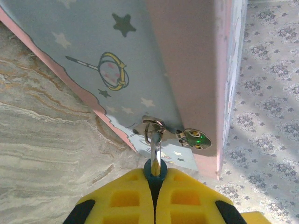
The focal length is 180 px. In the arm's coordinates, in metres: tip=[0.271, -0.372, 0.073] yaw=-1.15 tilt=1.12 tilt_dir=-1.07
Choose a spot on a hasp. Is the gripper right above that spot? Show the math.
Hasp: pixel (154, 127)
Where the gripper would land: (75, 153)
Error right in the image ≈ 0.006 m
Error up in the image ≈ 0.028 m
Image right, in the arm's axes = (cos(yaw), sin(yaw)) = (cos(-1.15), sin(-1.15)) = (0.408, -0.913)
Image up, in the arm's axes = (-sin(yaw), cos(yaw)) = (0.913, 0.408)
Move = error right × image right + error up × image up = 0.006 × (0.408, -0.913) + 0.028 × (0.913, 0.408) = (0.028, 0.006) m
New position = tip + move = (0.271, -0.372) + (0.028, 0.006) = (0.299, -0.366) m
Distance to move = √(0.028² + 0.006²) = 0.029 m
Lined up (within 0.02 m)? 0.029 ≥ 0.02, so no
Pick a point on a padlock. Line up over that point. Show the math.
Padlock: pixel (154, 169)
Where the gripper would land: (75, 153)
Error right in the image ≈ -0.007 m, ignoring height (the point only appears right of the landing spot because of the viewpoint)
Error up in the image ≈ 0.014 m, ignoring height (the point only appears below the landing spot because of the viewpoint)
Image right, in the arm's axes = (cos(yaw), sin(yaw)) = (cos(-1.15), sin(-1.15)) = (0.408, -0.913)
Image up, in the arm's axes = (-sin(yaw), cos(yaw)) = (0.913, 0.408)
Move = error right × image right + error up × image up = -0.007 × (0.408, -0.913) + 0.014 × (0.913, 0.408) = (0.010, 0.012) m
New position = tip + move = (0.271, -0.372) + (0.010, 0.012) = (0.281, -0.360) m
Distance to move = √(0.010² + 0.012²) = 0.016 m
Lined up before the move (within 0.02 m)? 0.016 < 0.02, so yes
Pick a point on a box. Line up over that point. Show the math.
Box: pixel (117, 46)
Where the gripper would land: (75, 153)
Error right in the image ≈ -0.021 m, ignoring height (the point only appears right of the landing spot because of the viewpoint)
Error up in the image ≈ 0.065 m
Image right, in the arm's axes = (cos(yaw), sin(yaw)) = (cos(-1.15), sin(-1.15)) = (0.408, -0.913)
Image up, in the arm's axes = (-sin(yaw), cos(yaw)) = (0.913, 0.408)
Move = error right × image right + error up × image up = -0.021 × (0.408, -0.913) + 0.065 × (0.913, 0.408) = (0.051, 0.046) m
New position = tip + move = (0.271, -0.372) + (0.051, 0.046) = (0.322, -0.326) m
Distance to move = √(0.051² + 0.046²) = 0.069 m
Lined up before the move (within 0.02 m)? 0.069 ≥ 0.02, so no
